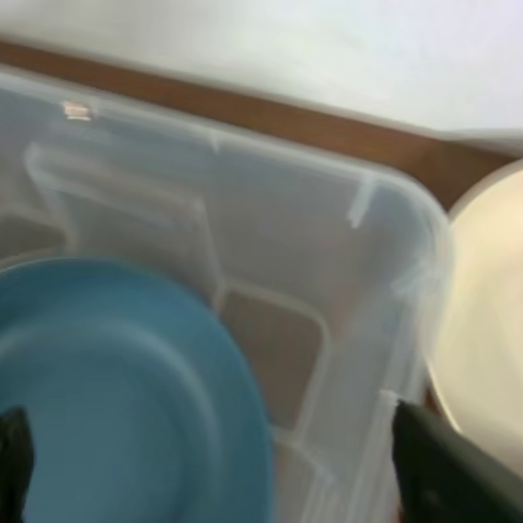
Quick check: fingertips to the container @ x=294, y=240, along the approach axis, how far? Answer in m. Answer in JSON.
Answer:
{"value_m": 0.126}
tcp to the blue bowl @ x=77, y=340 along the approach axis, how far
Answer in m. Answer in JSON.
Answer:
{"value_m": 0.145}
Left or right of the gripper: the container @ x=294, y=240? Answer in JSON.
Answer:
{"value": "right"}
Is the blue bowl to the gripper's left or to its right? Answer in JSON.
Answer:
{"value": "left"}
